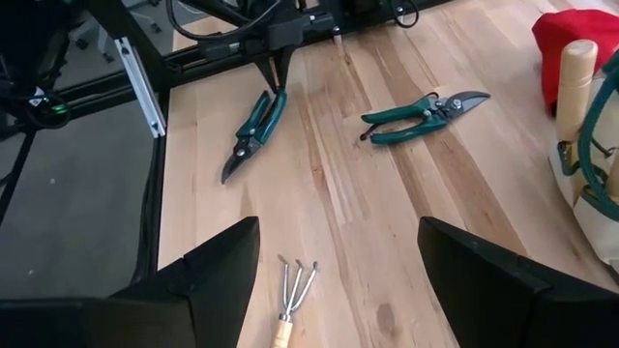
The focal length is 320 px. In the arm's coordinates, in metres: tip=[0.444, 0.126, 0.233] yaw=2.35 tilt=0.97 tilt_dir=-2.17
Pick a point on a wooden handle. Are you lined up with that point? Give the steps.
Wooden handle: pixel (578, 54)
Spot straight below the gripper: (391, 324)
Error right in the image ~ 0.141 m
Error up in the image ~ 0.122 m
Image right, in the arm's axes = (cos(yaw), sin(yaw)) = (cos(2.35), sin(2.35)) = (-0.703, 0.711)
Image up, in the arm's axes = (-sin(yaw), cos(yaw)) = (-0.711, -0.703)
Move = error right * image right + error up * image up = 0.141 * (-0.703, 0.711) + 0.122 * (-0.711, -0.703) = (-0.186, 0.014) m
New position = tip + move = (0.444, 0.126) + (-0.186, 0.014) = (0.258, 0.140) m
Length of the move = sqrt((-0.186)**2 + 0.014**2) = 0.187 m
Lined up (within 0.02 m)? 0.187 >= 0.02, so no
